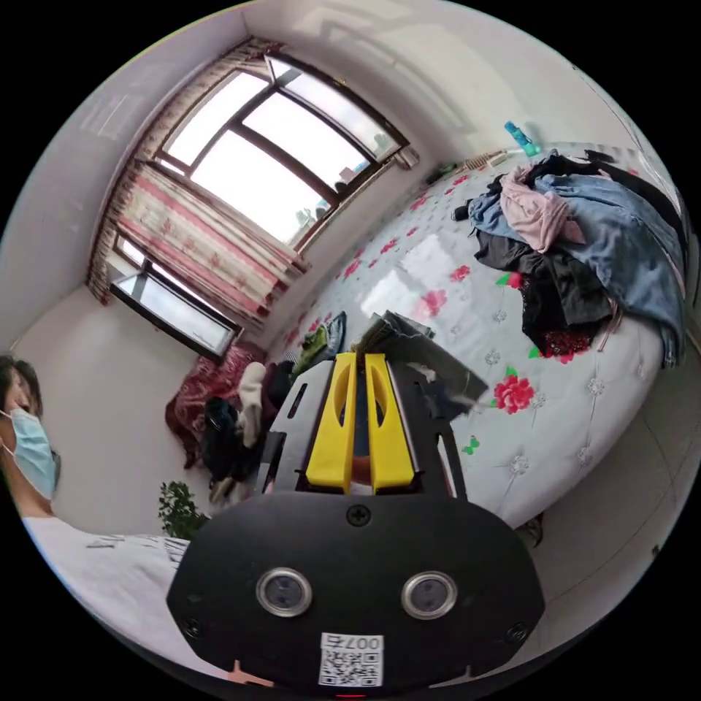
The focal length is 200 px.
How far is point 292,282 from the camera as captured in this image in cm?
175.5

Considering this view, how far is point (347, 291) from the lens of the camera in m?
1.269

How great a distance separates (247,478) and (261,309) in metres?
1.474

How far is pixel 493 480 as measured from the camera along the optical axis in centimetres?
26.2

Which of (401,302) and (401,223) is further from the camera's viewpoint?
(401,223)

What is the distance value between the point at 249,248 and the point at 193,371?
1.226 metres

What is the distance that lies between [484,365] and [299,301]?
177.7 cm

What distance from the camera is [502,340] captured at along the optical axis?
0.383 m

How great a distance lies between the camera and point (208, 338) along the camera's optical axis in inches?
70.58

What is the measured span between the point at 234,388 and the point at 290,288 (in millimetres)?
1029

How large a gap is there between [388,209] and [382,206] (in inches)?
2.39

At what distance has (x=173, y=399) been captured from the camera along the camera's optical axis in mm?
1394

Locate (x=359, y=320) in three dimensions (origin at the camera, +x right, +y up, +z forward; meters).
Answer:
(0.034, 0.172, 0.940)

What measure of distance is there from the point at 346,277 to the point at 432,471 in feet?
5.020

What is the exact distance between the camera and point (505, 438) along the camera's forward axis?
0.287 metres

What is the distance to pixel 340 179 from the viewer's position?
157.3cm

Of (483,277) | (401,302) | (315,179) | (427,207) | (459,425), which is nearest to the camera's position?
(459,425)

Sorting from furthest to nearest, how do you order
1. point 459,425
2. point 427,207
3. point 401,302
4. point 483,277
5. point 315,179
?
1. point 315,179
2. point 427,207
3. point 401,302
4. point 483,277
5. point 459,425

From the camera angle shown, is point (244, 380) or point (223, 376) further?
point (223, 376)

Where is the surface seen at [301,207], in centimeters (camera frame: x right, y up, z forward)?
(-48.6, 142.7, 161.2)

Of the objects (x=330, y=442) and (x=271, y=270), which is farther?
(x=271, y=270)

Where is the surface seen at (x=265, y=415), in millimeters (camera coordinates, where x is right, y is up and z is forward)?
(-388, -261, 847)

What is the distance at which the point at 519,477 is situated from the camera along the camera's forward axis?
0.229 meters
